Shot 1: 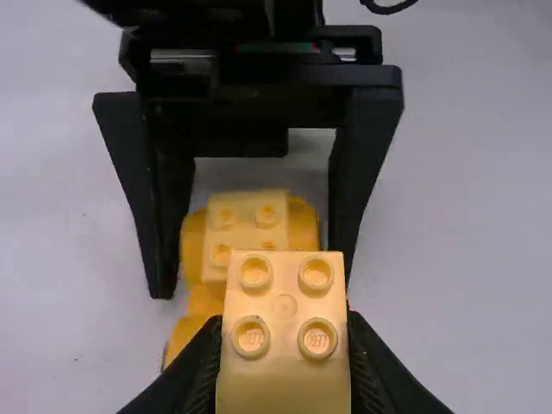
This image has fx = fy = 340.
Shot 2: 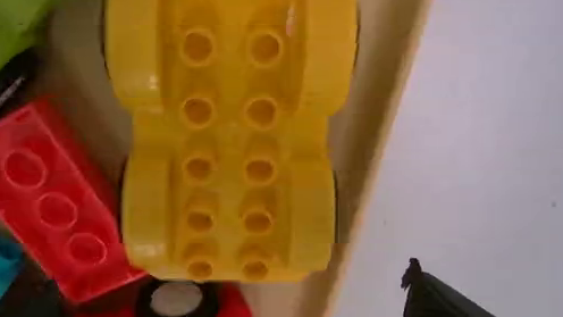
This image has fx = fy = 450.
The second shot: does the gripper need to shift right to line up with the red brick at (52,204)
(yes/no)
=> no
